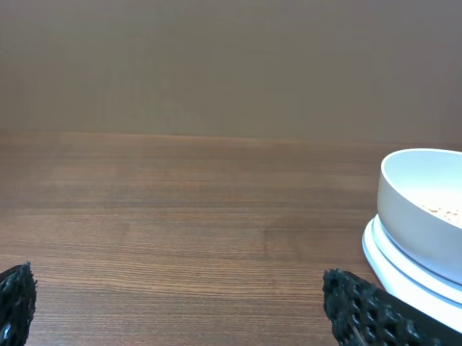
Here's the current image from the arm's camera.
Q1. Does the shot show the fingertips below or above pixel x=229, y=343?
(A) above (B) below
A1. A

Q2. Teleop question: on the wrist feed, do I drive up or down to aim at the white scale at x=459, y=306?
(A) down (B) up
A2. A

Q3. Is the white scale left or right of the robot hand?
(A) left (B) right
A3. B

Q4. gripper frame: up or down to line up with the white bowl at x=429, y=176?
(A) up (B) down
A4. B

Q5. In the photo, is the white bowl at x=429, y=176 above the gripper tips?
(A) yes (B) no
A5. A

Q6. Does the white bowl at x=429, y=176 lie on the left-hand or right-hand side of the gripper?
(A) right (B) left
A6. A

